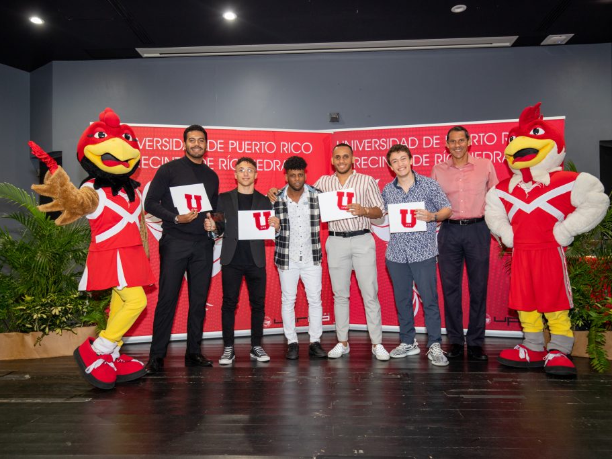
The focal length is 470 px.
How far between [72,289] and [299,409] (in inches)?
112

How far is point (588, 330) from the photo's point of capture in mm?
4175

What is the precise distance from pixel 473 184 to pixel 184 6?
3823 mm

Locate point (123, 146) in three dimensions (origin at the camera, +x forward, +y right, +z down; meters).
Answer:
(3.39, -1.33, -0.61)

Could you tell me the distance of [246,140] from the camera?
517 centimetres

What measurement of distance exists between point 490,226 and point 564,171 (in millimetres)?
701

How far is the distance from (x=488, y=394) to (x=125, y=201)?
2911 mm

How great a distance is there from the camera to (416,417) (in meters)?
2.78

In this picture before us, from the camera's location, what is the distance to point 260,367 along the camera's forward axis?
3905mm

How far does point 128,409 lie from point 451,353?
2720 mm

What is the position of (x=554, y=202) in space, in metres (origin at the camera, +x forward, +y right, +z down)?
(3.68, 1.94, -0.21)

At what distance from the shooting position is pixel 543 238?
3.68 meters

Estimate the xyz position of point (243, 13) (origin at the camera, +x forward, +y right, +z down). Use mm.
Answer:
(5634, -754, -2598)

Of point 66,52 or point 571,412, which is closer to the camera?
point 571,412

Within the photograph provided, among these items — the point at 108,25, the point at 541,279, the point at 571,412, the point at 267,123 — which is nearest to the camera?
the point at 571,412

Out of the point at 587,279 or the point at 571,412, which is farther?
the point at 587,279

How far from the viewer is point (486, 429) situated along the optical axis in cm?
261

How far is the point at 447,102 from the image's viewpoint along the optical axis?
6.82 m

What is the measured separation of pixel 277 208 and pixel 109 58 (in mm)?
4532

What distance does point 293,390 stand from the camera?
10.7ft

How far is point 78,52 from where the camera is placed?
671 cm

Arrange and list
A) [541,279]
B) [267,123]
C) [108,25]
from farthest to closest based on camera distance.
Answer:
[267,123] > [108,25] > [541,279]

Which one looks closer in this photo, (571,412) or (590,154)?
(571,412)
